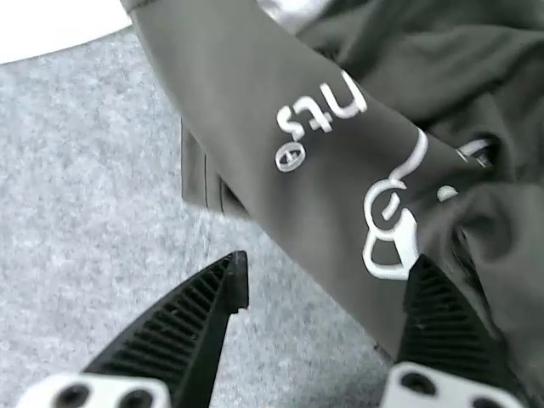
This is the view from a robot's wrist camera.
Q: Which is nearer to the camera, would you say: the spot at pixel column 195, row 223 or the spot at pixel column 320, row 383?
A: spot at pixel column 195, row 223
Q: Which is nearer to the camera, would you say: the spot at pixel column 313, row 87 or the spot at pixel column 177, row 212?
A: spot at pixel column 313, row 87
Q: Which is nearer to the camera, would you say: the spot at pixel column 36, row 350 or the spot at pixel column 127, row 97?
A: spot at pixel column 127, row 97
